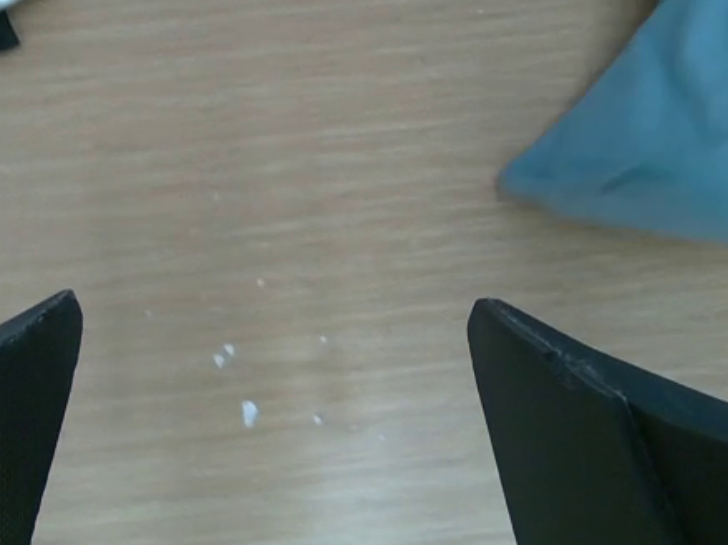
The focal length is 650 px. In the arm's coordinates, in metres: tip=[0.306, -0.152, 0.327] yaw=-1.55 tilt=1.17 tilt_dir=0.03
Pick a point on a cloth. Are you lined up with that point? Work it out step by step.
Cloth: at (694, 141)
Going straight down, the gripper lands at: (299, 389)
Gap right in the image ≈ 0.243 m
Gap up in the image ≈ 0.140 m
Image right, in the arm's axes = (cos(yaw), sin(yaw)) = (cos(-1.55), sin(-1.55)) = (0.021, -1.000)
Image up, in the arm's axes = (-sin(yaw), cos(yaw)) = (1.000, 0.021)
Move = gap right * image right + gap up * image up = 0.243 * (0.021, -1.000) + 0.140 * (1.000, 0.021) = (0.145, -0.240) m
Target = tip + move = (0.306, -0.152) + (0.145, -0.240) = (0.451, -0.392) m
Distance to move = sqrt(0.145^2 + (-0.240)^2) = 0.280 m
Lined up (within 0.02 m)? 0.280 >= 0.02, so no
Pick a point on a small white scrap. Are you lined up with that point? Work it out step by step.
Small white scrap: at (251, 411)
Going straight down, the gripper lands at: (299, 389)
Gap right in the image ≈ -0.033 m
Gap up in the image ≈ -0.014 m
Image right, in the arm's axes = (cos(yaw), sin(yaw)) = (cos(-1.55), sin(-1.55)) = (0.021, -1.000)
Image up, in the arm's axes = (-sin(yaw), cos(yaw)) = (1.000, 0.021)
Move = gap right * image right + gap up * image up = -0.033 * (0.021, -1.000) + (-0.014) * (1.000, 0.021) = (-0.015, 0.033) m
Target = tip + move = (0.306, -0.152) + (-0.015, 0.033) = (0.291, -0.119) m
Distance to move = sqrt((-0.015)^2 + 0.033^2) = 0.036 m
Lined up (within 0.02 m)? 0.036 >= 0.02, so no
